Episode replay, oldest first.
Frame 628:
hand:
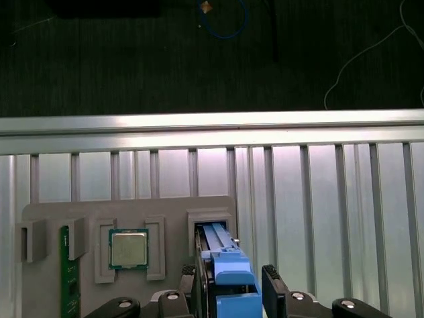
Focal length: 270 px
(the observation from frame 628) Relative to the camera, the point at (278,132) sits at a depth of 29 centimeters.
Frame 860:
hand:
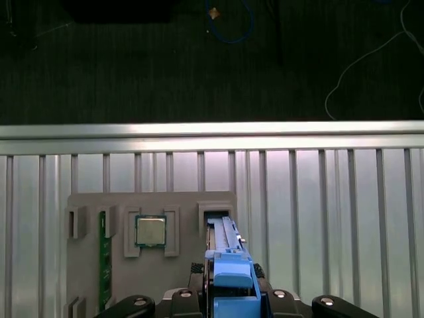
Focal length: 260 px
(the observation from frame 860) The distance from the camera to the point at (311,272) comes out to 34 centimeters.
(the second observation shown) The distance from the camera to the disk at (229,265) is 13 centimeters.
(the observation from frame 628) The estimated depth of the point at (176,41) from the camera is 111 centimeters.
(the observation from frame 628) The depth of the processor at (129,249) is 25 centimeters.
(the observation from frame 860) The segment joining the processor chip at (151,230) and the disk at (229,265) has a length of 20 centimeters.
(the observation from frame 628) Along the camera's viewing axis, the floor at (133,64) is 108 centimeters out.
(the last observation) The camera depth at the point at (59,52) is 113 centimeters.
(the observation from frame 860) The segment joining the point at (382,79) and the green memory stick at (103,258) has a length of 140 centimeters.
